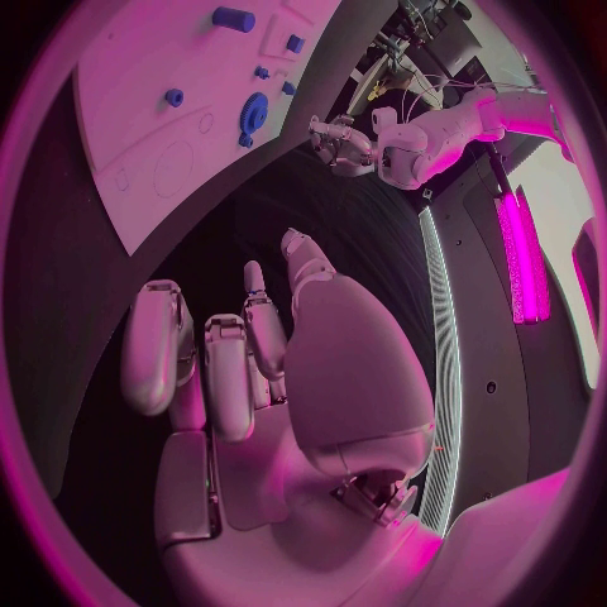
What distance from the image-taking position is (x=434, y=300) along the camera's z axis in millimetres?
1400

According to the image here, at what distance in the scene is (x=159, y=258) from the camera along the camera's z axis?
0.22 m

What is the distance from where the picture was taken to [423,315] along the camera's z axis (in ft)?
4.00

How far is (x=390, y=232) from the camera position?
4.597 ft

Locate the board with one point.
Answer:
[165, 115]

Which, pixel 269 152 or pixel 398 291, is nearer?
pixel 269 152

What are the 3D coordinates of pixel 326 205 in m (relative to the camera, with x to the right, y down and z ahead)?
(0.186, -0.513, 1.033)

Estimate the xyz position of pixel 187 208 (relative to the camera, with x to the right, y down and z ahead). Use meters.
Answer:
(-0.179, -0.124, 0.225)

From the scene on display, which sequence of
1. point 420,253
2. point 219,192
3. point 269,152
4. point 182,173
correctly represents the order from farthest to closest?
1. point 420,253
2. point 269,152
3. point 219,192
4. point 182,173

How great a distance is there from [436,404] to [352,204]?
53.68 inches

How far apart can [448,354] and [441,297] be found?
1.700 ft

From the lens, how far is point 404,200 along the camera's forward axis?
214.5 cm

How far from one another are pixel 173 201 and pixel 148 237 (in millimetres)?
52

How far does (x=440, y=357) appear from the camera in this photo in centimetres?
108.3

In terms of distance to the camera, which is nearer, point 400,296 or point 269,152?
point 269,152

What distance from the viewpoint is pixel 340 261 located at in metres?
0.91

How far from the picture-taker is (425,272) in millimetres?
1575

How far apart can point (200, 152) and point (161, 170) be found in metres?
0.06
